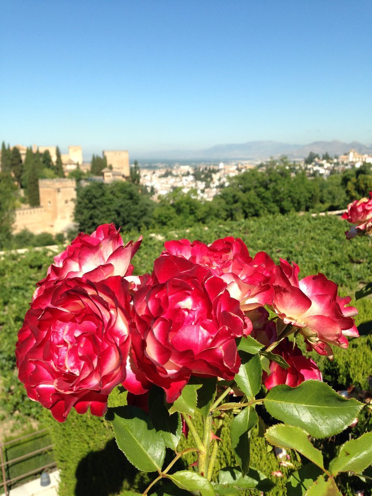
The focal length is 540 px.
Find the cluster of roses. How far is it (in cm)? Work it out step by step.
Location: (167, 319)
Opposite edges: (18, 334), (355, 309)
Apparent size = √((355 - 18)² + (334 - 309)²) = 338 px
Actual size ≈ 24.2 cm
Depth = focal length · actual size / apparent size = 540 · 24.2 / 338 = 38.7 cm
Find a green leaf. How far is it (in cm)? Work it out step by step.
Location: (312, 408)
Opposite edges: (264, 399), (356, 415)
Apparent size = √((356 - 264)² + (415 - 399)²) = 93 px
Actual size ≈ 7.2 cm
Depth = focal length · actual size / apparent size = 540 · 7.2 / 93 = 41.8 cm
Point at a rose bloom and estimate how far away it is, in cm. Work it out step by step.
Location: (183, 328)
Opposite edges: (166, 400), (200, 265)
Apparent size = √((200 - 166)² + (400 - 265)²) = 139 px
Actual size ≈ 9.6 cm
Depth = focal length · actual size / apparent size = 540 · 9.6 / 139 = 37.3 cm
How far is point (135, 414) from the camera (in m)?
0.445
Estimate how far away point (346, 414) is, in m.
0.407
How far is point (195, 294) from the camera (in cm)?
38.6
